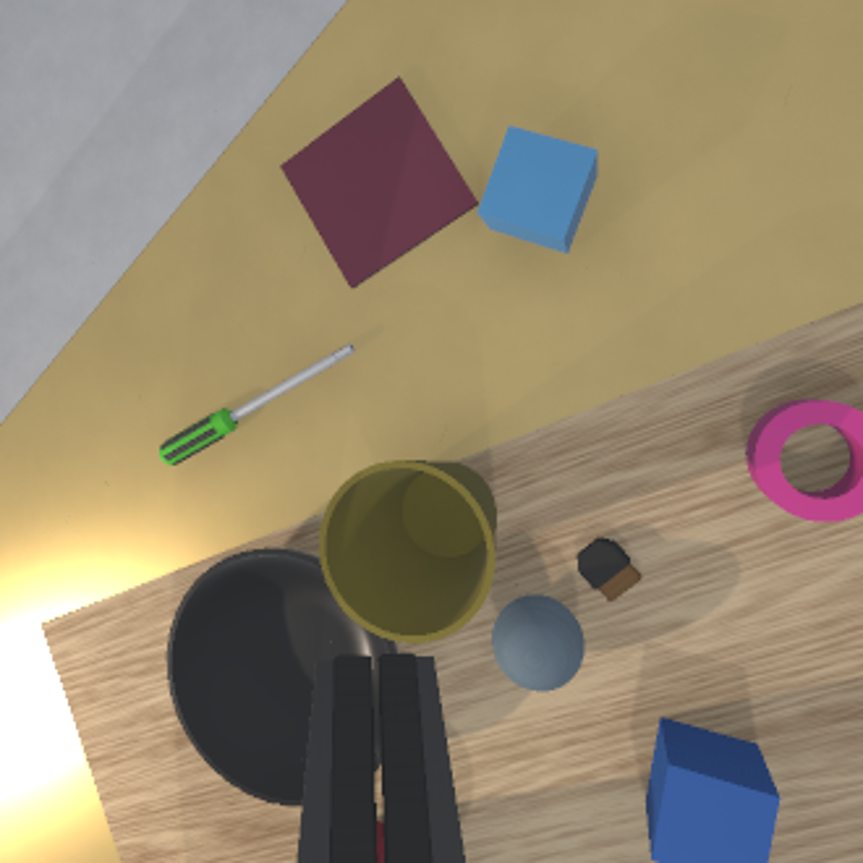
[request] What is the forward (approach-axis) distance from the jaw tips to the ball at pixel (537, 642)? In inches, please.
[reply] approximately 4.7in
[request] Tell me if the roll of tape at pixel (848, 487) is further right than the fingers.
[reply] yes
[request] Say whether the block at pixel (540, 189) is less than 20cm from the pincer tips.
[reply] no
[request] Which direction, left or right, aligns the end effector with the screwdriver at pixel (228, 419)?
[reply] left
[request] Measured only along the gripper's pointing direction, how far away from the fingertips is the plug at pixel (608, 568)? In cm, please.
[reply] approximately 15.1cm
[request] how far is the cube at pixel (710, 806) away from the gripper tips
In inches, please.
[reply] approximately 10.2in
